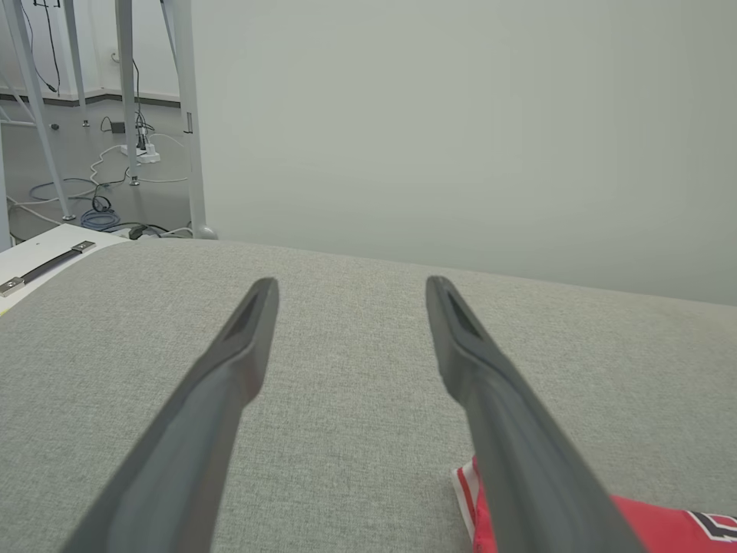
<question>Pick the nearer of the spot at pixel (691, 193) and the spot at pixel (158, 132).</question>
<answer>The spot at pixel (691, 193)</answer>
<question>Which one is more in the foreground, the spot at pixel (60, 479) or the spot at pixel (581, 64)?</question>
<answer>The spot at pixel (60, 479)</answer>
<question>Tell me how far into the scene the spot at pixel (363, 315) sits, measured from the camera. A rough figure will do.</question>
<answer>14 in</answer>
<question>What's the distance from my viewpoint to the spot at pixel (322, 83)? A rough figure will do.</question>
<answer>22 in</answer>
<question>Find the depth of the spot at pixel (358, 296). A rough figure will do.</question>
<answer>15 in</answer>
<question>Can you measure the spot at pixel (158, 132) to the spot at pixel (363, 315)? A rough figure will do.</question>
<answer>94 in</answer>
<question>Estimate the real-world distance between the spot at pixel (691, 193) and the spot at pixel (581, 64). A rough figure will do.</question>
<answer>12 in</answer>
